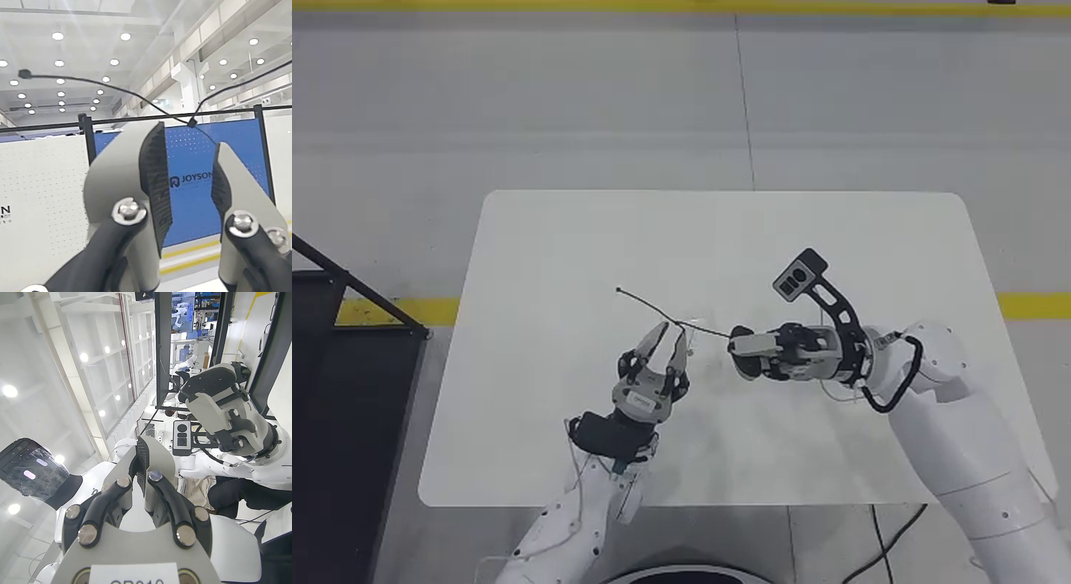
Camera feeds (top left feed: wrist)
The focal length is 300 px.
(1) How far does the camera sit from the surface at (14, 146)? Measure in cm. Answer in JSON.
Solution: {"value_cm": 198.6}
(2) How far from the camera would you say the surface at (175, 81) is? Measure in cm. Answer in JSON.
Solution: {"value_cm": 604.6}
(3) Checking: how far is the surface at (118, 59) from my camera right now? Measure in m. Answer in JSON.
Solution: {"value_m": 6.344}
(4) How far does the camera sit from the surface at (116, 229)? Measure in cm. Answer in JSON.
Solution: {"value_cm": 8.7}
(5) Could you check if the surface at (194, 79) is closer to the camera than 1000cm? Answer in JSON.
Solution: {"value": true}
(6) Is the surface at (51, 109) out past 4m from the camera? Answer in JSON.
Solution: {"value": true}
